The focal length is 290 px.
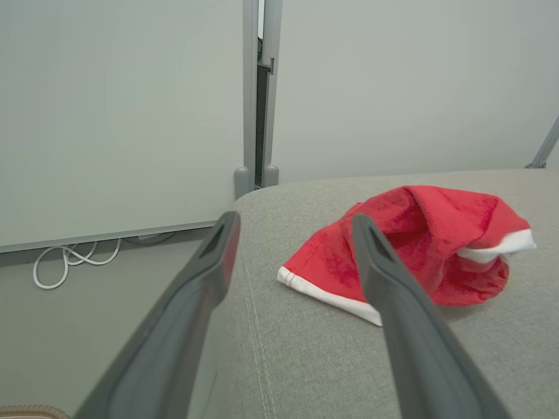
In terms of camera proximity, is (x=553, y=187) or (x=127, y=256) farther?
(x=127, y=256)

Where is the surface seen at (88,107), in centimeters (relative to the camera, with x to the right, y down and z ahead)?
(-37.8, -20.2, 57.7)

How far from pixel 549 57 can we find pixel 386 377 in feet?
3.569

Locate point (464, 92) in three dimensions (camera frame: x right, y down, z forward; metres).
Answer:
(0.529, -0.338, 0.770)

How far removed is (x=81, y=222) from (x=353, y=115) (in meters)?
0.728

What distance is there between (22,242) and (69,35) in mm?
494

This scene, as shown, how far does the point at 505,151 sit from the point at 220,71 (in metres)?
1.008

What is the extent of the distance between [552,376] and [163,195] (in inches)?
29.51

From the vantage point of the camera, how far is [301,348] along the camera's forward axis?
234mm

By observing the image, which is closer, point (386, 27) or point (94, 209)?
point (386, 27)

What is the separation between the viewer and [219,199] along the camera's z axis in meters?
0.783

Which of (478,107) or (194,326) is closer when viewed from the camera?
(194,326)

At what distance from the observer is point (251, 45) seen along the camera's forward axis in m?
0.591

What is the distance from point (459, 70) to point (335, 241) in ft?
2.397

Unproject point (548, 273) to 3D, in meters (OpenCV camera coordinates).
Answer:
(0.297, 0.071, 0.286)

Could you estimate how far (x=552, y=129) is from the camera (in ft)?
3.106

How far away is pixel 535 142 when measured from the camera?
0.965 m

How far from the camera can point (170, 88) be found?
0.596m

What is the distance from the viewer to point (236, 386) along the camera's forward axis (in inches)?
9.82

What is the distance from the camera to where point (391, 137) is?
2.644 ft

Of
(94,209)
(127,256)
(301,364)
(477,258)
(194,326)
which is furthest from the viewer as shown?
(127,256)

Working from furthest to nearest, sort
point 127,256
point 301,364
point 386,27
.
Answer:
point 127,256, point 386,27, point 301,364

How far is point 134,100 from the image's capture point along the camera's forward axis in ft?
1.941
